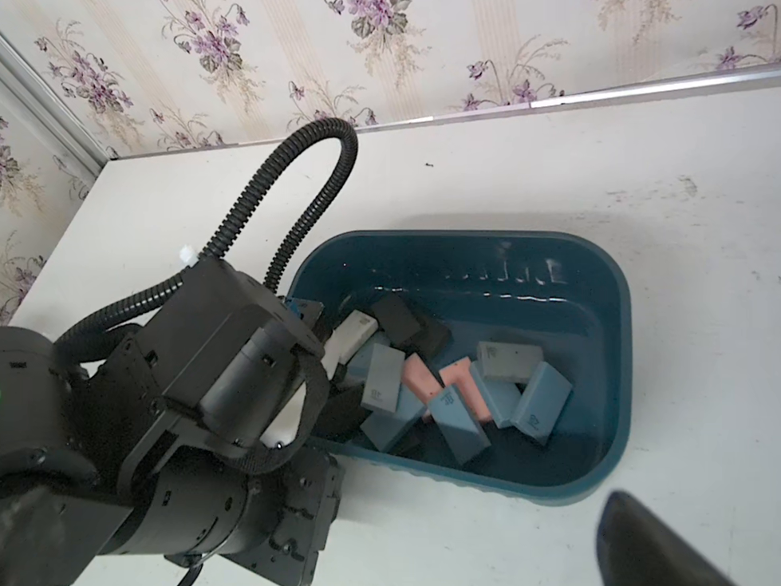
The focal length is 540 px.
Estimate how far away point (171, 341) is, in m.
0.23
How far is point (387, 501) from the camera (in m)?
0.38
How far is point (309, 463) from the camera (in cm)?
30.9
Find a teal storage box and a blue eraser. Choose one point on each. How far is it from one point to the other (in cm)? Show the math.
Teal storage box: pixel (513, 287), depth ≈ 41.4 cm
Blue eraser: pixel (545, 396), depth ≈ 35.7 cm
Offset in the image plane ≈ 6.1 cm
Depth offset = 41.4 - 35.7 = 5.7 cm
Distance = √(offset in the image plane² + depth offset²) = √(6.1² + 5.7²) = 8.3 cm
